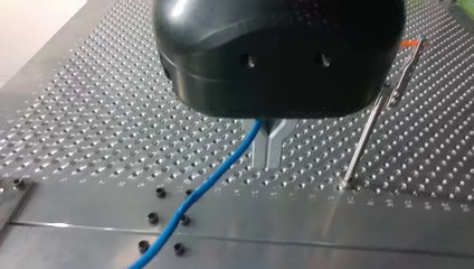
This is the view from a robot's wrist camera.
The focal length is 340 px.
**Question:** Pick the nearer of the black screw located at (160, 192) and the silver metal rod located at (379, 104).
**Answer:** That would be the silver metal rod.

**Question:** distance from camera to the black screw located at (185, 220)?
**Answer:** That's 32.2 cm.

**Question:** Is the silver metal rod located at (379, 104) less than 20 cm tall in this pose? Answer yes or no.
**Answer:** yes

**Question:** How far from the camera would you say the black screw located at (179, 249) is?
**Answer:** Depth: 29.9 cm.

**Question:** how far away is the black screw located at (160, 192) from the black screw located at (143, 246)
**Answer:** The distance is about 6.1 cm.

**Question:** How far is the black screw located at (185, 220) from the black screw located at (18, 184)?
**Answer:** Around 17.1 cm.

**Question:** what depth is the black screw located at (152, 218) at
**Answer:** 32.6 cm, roughly.

